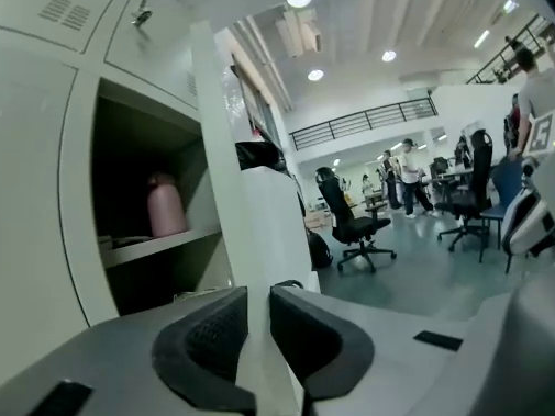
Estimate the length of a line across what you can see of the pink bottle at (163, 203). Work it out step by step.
Real size ≈ 7.6 cm
Endpoints: (147, 207), (180, 201)
Size in the image = √((180 − 147)² + (207 − 201)²) = 34 px
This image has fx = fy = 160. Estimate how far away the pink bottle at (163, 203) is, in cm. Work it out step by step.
Distance from the camera = focal length × real size ÷ size in the image = 160 × 7.6 ÷ 34 = 35.8 cm
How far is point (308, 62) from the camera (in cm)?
459.3
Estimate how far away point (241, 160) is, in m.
0.458
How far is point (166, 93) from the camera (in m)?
0.242
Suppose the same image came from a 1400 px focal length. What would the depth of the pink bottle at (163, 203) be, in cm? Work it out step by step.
Distance from the camera = focal length × real size ÷ size in the image = 1400 × 7.6 ÷ 34 = 312.9 cm
